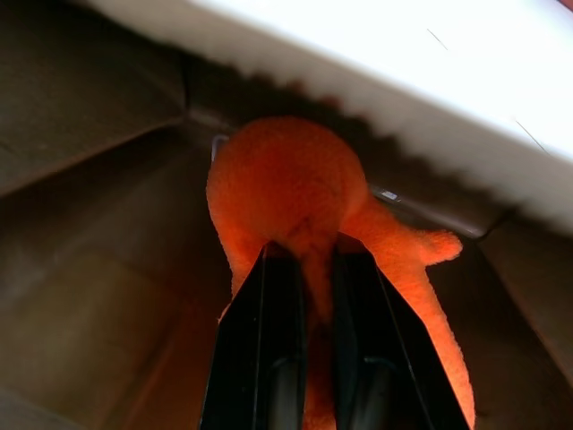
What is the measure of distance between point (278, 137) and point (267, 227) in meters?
0.027

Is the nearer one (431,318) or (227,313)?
(227,313)

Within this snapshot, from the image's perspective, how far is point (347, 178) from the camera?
0.340 ft

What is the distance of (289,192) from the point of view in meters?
0.091

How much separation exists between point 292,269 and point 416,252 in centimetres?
6.3

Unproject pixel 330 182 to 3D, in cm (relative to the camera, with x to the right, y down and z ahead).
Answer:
(1.3, -0.9, 9.6)

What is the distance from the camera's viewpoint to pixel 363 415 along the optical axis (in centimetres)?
6.4

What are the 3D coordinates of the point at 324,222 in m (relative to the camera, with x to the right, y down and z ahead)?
(0.011, 0.002, 0.088)

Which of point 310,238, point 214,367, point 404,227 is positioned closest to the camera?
point 214,367

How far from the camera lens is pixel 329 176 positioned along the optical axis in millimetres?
97

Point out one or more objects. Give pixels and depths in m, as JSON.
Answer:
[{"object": "orange plush toy", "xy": [286, 184], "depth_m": 0.092}]

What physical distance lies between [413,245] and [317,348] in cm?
6.2

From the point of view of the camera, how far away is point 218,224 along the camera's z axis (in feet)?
0.341

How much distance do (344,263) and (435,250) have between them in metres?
0.075

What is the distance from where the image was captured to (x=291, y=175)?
9.3 cm

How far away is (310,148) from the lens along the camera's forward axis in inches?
3.96

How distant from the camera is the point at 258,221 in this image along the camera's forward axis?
94mm

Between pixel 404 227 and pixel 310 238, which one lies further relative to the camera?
pixel 404 227
